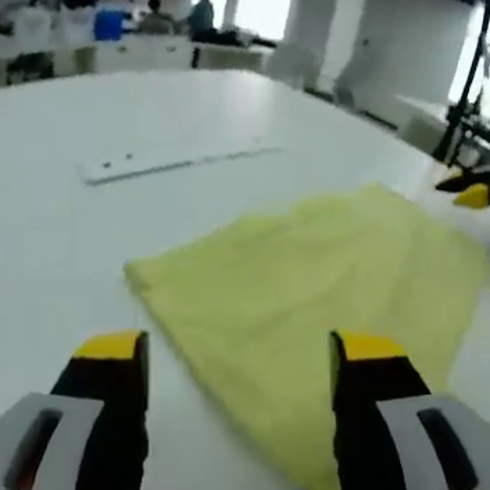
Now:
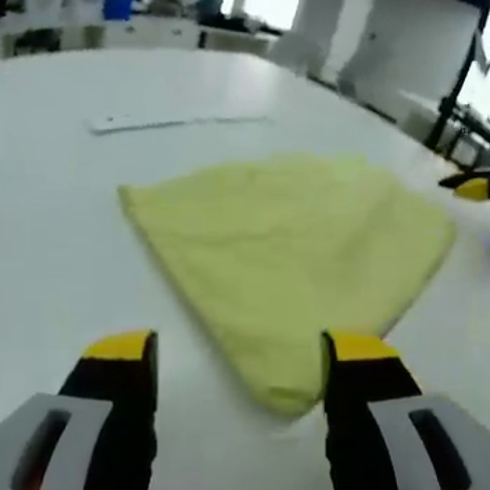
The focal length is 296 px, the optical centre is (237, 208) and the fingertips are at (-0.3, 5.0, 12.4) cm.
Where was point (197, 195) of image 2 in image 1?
[216, 264]
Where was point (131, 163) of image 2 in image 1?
[134, 218]
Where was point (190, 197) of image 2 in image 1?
[209, 269]
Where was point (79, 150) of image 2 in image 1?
[75, 204]
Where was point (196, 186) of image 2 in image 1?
[213, 252]
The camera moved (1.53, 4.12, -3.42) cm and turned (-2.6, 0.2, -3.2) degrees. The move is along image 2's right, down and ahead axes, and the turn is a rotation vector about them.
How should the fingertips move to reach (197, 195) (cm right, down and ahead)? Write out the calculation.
Match in image 1: (216, 264)
Lens distortion: small
Without the rotation = (216, 264) rotated by (2.6, -0.2, 3.2) degrees = (212, 249)
Shift in y = 249 - 195 = 54 px
Pixels from centre = 249 - 208 = 41 px
Depth = (focal length * move down - pixels from centre * move ahead) / shift = (296 * 4.12 - 41 * (-3.42)) / 54 = (1219.52 - (-140.22)) / 54 = 1359.74 / 54 = 25.2 cm
Right of the camera = (x - centre x) * depth / focal length = (197 - 237) * 25.2 / 296 = -3.4 cm
Down from the camera = (y - centre y) * depth / focal length = (195 - 208) * 25.2 / 296 = -1.1 cm
From the fingertips = (right, down, depth) - fingertips = (-3.4, -1.1, 25.2) - (-0.3, 5.0, 12.4) = (-3.1, -6.1, 12.8) cm
Is that point where the fingertips would close? no
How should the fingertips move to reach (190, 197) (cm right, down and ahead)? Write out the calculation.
Match in image 1: (209, 269)
Lens distortion: small
Without the rotation = (209, 269) rotated by (2.6, -0.2, 3.2) degrees = (205, 253)
Shift in y = 253 - 197 = 56 px
Pixels from centre = 253 - 208 = 45 px
Depth = (focal length * move down - pixels from centre * move ahead) / shift = (296 * 4.12 - 45 * (-3.42)) / 56 = (1219.52 - (-153.9)) / 56 = 1373.42 / 56 = 24.5 cm
Right of the camera = (x - centre x) * depth / focal length = (190 - 237) * 24.5 / 296 = -3.9 cm
Down from the camera = (y - centre y) * depth / focal length = (197 - 208) * 24.5 / 296 = -0.9 cm
From the fingertips = (right, down, depth) - fingertips = (-3.9, -0.9, 24.5) - (-0.3, 5.0, 12.4) = (-3.6, -5.9, 12.1) cm
Is that point where the fingertips would close? no
